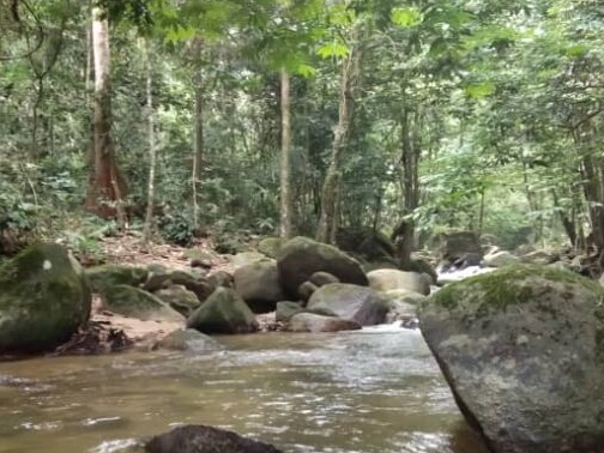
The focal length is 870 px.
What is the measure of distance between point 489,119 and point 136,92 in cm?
932

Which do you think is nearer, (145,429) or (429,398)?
(145,429)

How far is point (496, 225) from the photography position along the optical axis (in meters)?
40.6

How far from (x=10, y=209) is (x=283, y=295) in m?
4.84

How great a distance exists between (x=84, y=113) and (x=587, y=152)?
1118 centimetres

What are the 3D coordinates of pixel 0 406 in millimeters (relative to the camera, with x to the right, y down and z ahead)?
(-2406, 1446, 7042)

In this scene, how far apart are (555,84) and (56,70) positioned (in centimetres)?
1130

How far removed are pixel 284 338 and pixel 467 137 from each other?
359 inches

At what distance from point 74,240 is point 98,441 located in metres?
9.45

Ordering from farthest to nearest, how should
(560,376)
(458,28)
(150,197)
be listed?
(150,197)
(458,28)
(560,376)

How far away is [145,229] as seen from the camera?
705 inches

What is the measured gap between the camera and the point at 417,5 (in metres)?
8.56

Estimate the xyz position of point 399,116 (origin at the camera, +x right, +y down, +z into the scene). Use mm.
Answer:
(2826, -3154, 25063)

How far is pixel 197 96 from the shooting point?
71.9ft

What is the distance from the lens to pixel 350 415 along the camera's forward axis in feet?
22.2

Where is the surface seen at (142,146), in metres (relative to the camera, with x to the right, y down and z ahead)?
(-3.99, -1.99, 22.09)

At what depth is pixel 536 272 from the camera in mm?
5605

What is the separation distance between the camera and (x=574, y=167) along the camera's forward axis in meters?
18.2

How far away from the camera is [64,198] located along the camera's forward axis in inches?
643

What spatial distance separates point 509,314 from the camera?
17.4 ft

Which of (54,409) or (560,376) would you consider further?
(54,409)

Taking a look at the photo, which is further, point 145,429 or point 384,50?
point 384,50

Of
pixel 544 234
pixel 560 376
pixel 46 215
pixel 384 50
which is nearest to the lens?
pixel 560 376
